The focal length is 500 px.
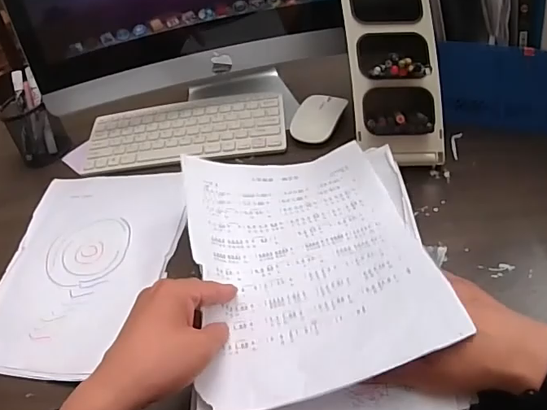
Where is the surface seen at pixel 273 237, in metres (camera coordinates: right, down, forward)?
(0.000, 0.031, 0.471)

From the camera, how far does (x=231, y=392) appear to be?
33.4 centimetres

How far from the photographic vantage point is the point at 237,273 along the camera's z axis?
433 mm

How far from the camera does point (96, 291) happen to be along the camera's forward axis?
48.5cm

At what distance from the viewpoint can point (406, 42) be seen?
2.082 feet

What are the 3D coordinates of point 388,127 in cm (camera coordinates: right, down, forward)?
(13.1, -8.9, 55.2)

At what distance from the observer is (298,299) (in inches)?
15.93

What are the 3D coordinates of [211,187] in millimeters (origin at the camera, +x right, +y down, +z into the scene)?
(-63, -17, 508)

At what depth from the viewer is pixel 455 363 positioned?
32.5cm

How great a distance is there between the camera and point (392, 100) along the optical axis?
0.623 m

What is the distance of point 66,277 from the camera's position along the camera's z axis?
19.80 inches

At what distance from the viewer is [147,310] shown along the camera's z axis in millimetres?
319

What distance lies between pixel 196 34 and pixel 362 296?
2.558 feet
